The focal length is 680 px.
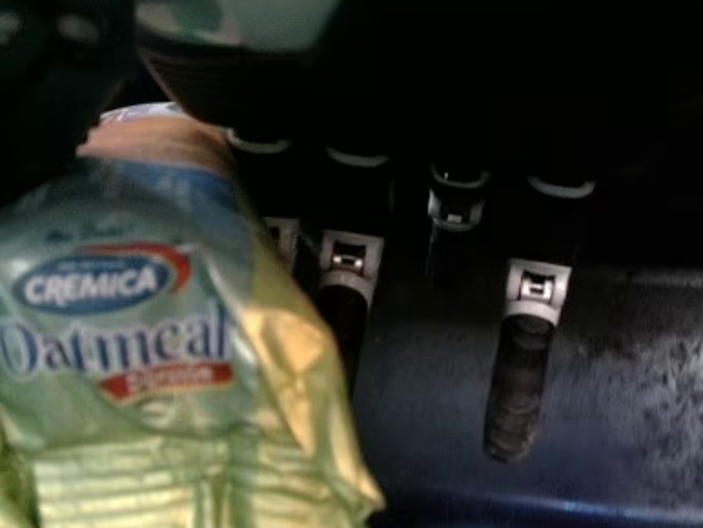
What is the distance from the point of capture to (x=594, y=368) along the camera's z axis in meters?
0.32

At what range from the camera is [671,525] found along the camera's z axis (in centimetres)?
28.4

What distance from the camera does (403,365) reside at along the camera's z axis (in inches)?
14.45

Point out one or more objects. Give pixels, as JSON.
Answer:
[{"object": "packet", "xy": [122, 354]}]

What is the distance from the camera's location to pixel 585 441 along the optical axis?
31.5cm

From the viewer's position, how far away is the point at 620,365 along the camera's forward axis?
1.049ft

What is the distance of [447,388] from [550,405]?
5.6 cm

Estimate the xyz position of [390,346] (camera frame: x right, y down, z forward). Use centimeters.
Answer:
(2.1, 4.6, 37.3)

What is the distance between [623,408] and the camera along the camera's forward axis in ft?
1.02

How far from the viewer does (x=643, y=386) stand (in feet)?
1.02

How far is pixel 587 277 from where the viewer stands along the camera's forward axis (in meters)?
0.34

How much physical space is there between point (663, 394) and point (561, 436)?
0.181 feet

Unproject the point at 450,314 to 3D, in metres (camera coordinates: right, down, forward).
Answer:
(0.053, 0.027, 0.364)

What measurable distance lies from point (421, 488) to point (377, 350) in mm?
81

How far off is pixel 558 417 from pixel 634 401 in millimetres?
39
